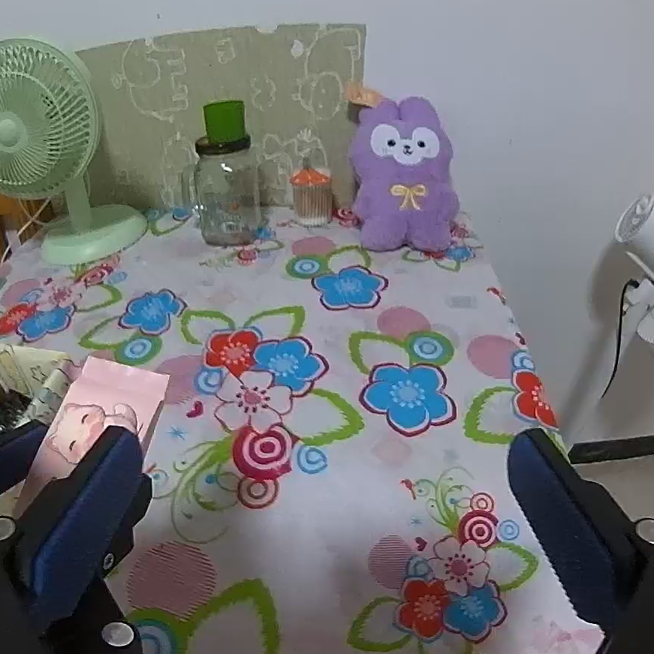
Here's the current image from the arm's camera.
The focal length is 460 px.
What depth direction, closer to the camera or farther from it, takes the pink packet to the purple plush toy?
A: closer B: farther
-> B
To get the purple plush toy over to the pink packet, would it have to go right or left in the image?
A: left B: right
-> A
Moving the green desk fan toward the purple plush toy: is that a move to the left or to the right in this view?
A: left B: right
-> B
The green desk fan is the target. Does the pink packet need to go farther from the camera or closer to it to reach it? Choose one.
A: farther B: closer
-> A
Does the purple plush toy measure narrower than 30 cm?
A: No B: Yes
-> B
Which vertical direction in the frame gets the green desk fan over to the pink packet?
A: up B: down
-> B
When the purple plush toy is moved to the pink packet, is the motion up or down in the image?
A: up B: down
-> B
